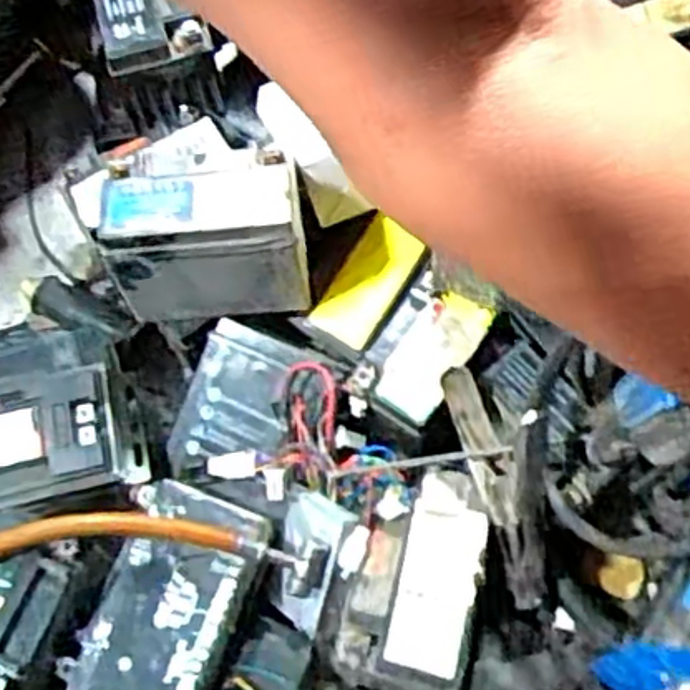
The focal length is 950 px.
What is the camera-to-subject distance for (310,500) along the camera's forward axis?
2.226 ft

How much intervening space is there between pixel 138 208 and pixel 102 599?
0.262 metres

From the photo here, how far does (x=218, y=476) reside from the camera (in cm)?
71.2

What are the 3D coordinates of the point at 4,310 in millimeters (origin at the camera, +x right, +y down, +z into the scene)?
(-306, -31, 850)

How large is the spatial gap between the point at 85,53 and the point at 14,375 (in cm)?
32.5

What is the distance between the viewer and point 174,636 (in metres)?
0.650

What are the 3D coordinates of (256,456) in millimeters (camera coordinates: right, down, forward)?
(-65, 80, 706)

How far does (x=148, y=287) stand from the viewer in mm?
684

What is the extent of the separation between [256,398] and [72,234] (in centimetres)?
28.8

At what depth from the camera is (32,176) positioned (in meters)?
0.903

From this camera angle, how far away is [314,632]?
687 millimetres

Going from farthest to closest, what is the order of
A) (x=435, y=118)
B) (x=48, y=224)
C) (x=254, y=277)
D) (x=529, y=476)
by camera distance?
(x=48, y=224), (x=254, y=277), (x=529, y=476), (x=435, y=118)

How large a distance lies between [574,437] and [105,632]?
1.097ft

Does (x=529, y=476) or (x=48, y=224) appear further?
(x=48, y=224)

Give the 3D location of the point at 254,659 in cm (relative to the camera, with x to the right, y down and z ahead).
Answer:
(-6.3, 21.3, 68.2)

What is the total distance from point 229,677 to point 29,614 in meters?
0.140

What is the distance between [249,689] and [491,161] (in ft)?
1.693

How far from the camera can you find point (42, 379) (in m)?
0.718

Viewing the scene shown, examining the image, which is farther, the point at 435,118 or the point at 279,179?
the point at 279,179

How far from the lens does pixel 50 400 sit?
2.252ft

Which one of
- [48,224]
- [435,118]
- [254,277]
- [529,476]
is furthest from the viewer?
[48,224]

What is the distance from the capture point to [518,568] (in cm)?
65.4

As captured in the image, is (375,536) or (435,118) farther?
(375,536)
